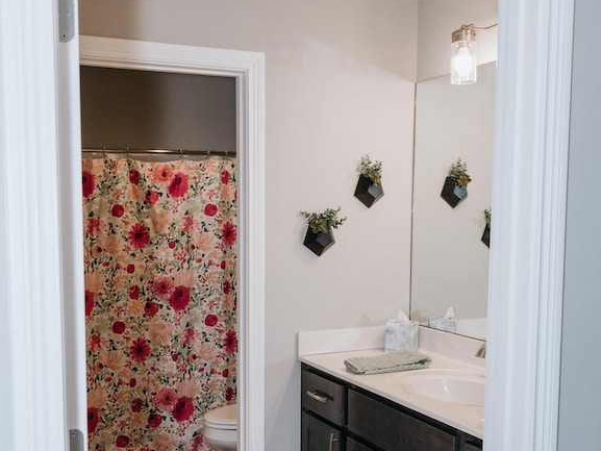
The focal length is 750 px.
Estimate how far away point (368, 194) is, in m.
3.29
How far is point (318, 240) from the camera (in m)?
3.19
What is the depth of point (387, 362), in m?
3.02
